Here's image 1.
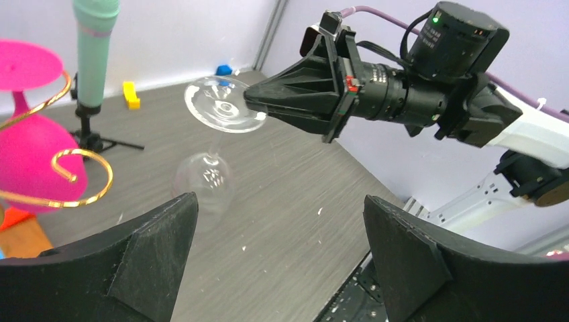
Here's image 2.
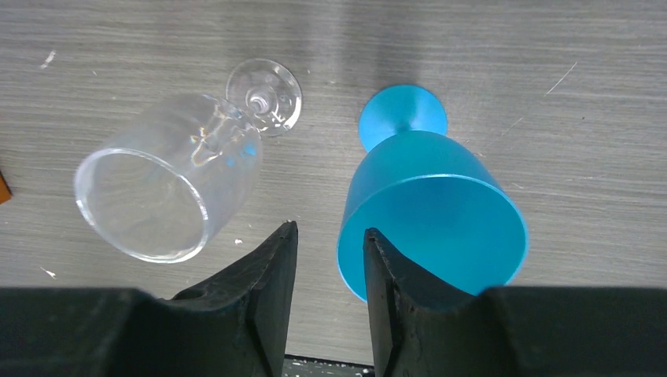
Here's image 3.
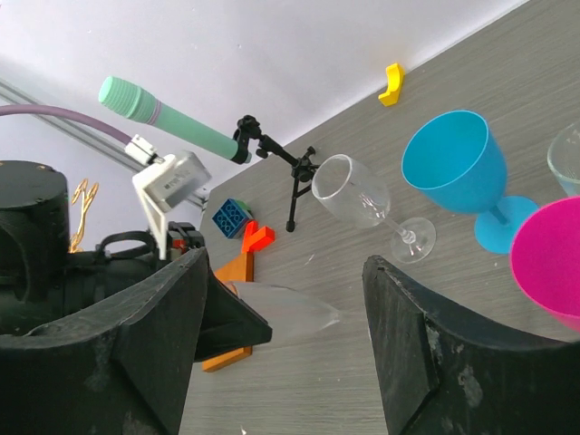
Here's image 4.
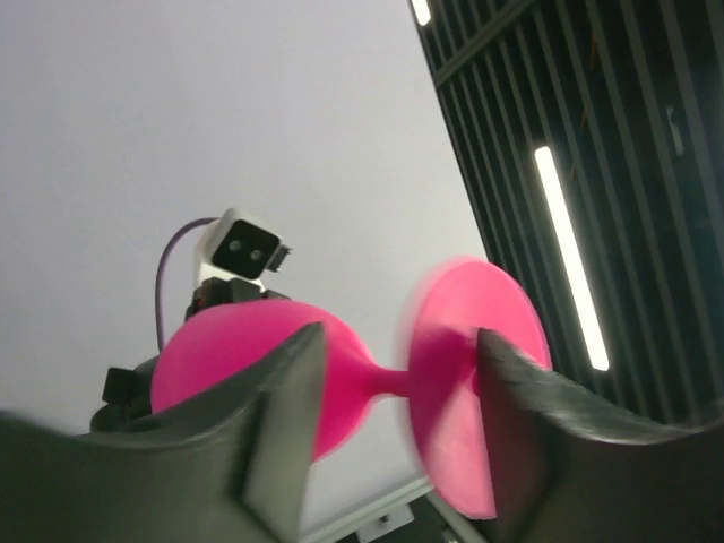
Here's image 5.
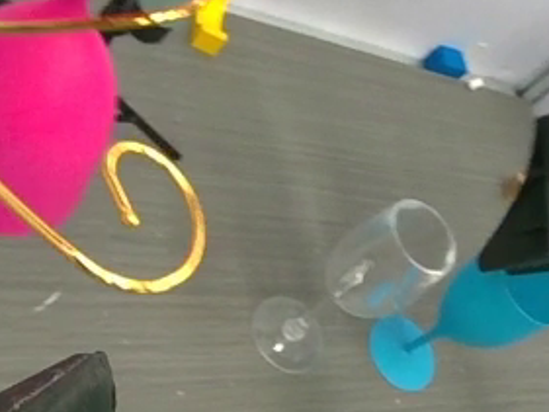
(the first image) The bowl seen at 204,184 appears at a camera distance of 290 mm.
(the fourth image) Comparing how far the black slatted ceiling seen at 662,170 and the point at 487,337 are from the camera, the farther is the black slatted ceiling seen at 662,170.
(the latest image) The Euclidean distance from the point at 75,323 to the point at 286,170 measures 271 mm.
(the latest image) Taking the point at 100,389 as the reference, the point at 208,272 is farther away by 546 mm.
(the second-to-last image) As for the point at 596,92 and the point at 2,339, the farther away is the point at 596,92.
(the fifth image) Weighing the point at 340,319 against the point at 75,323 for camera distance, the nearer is the point at 75,323.
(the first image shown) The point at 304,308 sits 557 mm from the camera.
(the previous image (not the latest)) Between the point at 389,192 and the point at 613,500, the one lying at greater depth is the point at 389,192.
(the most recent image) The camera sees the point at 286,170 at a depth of 802 mm.
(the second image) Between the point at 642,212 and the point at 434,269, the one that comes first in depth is the point at 434,269.
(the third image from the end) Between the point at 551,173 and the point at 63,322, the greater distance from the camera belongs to the point at 551,173.
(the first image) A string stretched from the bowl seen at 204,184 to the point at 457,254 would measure 252 mm.
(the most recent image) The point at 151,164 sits 719 mm from the camera.
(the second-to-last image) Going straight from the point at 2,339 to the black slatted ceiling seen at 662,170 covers 1960 mm.
